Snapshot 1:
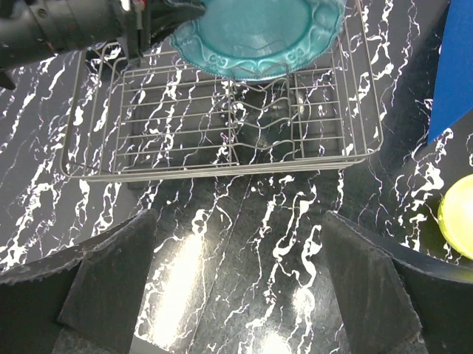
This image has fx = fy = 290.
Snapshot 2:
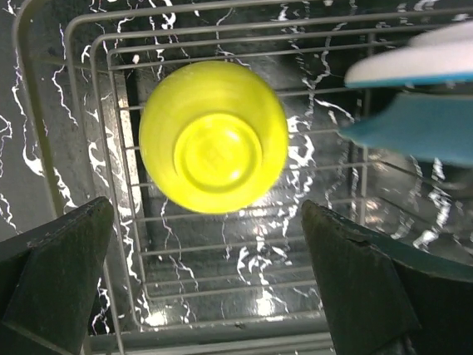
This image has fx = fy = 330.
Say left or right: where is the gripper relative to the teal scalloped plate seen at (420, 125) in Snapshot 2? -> Left
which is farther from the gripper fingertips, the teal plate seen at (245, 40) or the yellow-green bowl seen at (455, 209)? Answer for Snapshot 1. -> The yellow-green bowl
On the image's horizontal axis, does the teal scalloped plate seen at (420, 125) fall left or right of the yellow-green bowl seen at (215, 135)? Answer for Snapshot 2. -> Right
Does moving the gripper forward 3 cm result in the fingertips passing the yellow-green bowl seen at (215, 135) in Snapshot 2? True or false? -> False
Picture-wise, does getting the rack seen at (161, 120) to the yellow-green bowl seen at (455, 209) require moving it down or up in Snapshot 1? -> Down
